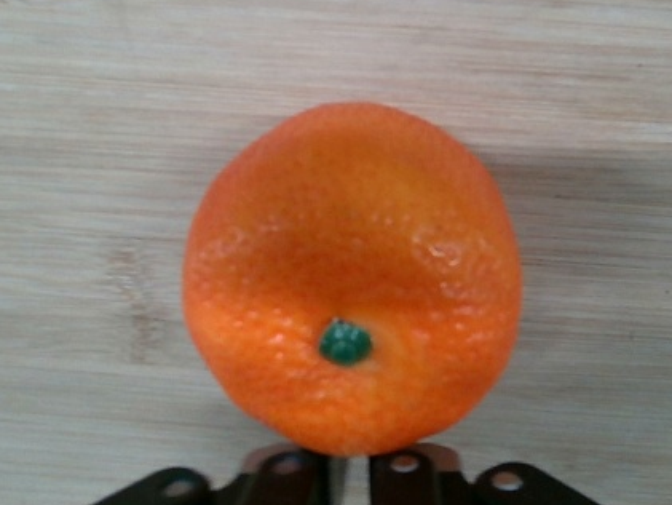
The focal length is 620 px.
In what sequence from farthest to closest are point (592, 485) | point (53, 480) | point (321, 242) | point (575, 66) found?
point (53, 480) → point (592, 485) → point (575, 66) → point (321, 242)

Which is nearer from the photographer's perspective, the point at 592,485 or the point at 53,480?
the point at 592,485

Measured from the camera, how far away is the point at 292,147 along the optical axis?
0.112 meters

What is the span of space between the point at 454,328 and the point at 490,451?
0.086 m

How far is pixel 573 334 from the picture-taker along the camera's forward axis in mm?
160

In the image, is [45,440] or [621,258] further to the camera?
[45,440]

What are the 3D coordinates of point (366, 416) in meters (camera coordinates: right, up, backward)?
(0.006, -0.029, -0.113)

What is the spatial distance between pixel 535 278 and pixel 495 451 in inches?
2.15

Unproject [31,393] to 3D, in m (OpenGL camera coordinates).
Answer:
(-0.087, -0.040, -0.190)

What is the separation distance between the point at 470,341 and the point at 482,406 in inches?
2.78

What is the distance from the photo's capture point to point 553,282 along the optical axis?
0.155 meters

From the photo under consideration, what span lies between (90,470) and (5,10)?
0.131m

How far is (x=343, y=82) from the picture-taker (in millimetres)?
144

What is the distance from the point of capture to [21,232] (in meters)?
0.171

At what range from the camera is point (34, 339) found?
0.183 meters

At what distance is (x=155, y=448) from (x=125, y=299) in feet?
0.159

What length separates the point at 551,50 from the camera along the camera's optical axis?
13.5 centimetres

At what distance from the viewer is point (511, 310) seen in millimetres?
114

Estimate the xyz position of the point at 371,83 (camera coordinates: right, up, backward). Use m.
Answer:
(0.008, 0.040, -0.144)

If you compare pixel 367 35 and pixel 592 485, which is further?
pixel 592 485

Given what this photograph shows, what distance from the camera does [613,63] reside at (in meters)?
0.134

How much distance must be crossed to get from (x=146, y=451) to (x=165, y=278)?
0.057 m

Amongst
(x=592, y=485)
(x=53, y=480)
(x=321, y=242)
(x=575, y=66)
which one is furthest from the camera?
(x=53, y=480)
